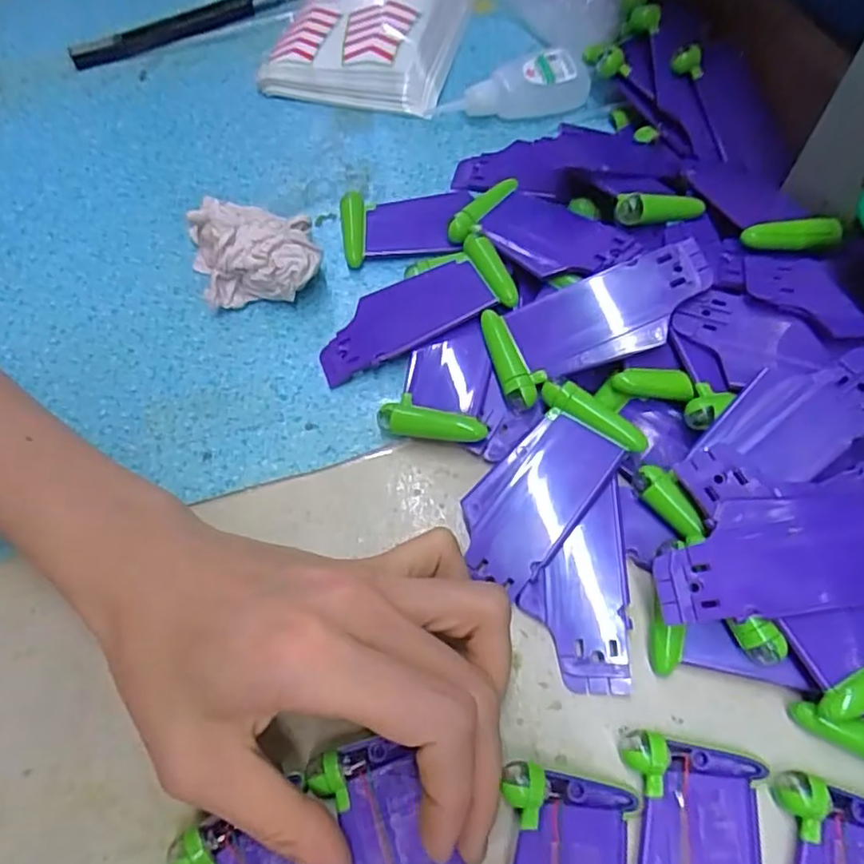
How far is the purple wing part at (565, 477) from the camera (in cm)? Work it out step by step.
Edges: (601, 404), (476, 578)
Real size ≈ 8.0 cm
Size in the image = √((601 - 476)² + (578 - 404)²) = 214 px
Focal length ≈ 610 px
Depth = focal length × real size / size in the image = 610 × 8.0 / 214 = 22.8 cm
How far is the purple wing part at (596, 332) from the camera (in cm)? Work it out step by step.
Edges: (491, 363), (713, 281)
Real size ≈ 9.5 cm
Size in the image = √((713 - 491)² + (363 - 281)²) = 237 px
Depth = focal length × real size / size in the image = 610 × 9.5 / 237 = 24.5 cm
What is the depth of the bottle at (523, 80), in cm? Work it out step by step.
Edges: (435, 110), (590, 76)
Real size ≈ 8.6 cm
Size in the image = √((590 - 435)² + (110 - 76)²) = 159 px
Depth = focal length × real size / size in the image = 610 × 8.6 / 159 = 33.0 cm
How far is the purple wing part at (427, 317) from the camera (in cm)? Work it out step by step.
Edges: (319, 359), (509, 272)
Real size ≈ 9.2 cm
Size in the image = √((509 - 319)² + (359 - 272)²) = 209 px
Depth = focal length × real size / size in the image = 610 × 9.2 / 209 = 26.9 cm
